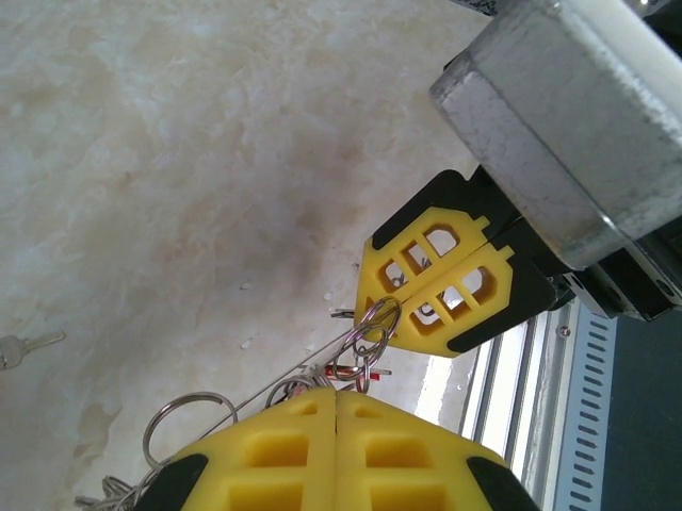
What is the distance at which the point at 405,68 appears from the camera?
48.1 cm

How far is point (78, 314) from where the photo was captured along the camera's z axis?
0.344 meters

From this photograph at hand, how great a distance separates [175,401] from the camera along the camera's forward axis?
332 millimetres

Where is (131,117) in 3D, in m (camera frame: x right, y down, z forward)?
(-0.201, -0.140, 0.412)

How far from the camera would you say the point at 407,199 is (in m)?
0.422

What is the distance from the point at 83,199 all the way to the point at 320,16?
33.4 cm

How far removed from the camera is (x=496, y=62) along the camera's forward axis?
0.068 meters

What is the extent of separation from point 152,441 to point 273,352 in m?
0.113

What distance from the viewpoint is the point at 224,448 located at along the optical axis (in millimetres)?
66

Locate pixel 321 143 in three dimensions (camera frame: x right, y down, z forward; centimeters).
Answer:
(-1.3, -11.9, 43.2)

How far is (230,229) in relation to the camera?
387 millimetres

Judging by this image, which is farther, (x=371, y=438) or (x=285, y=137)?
(x=285, y=137)

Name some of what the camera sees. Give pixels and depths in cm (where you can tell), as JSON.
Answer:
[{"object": "keyring", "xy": [347, 360]}, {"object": "loose key", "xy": [23, 347], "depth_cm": 33.0}]

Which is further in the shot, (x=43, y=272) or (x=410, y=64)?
(x=410, y=64)

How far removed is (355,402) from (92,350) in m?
0.325

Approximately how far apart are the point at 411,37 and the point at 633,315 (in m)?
0.455

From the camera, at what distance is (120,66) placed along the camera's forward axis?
43.1 centimetres

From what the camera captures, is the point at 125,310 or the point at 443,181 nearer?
the point at 443,181
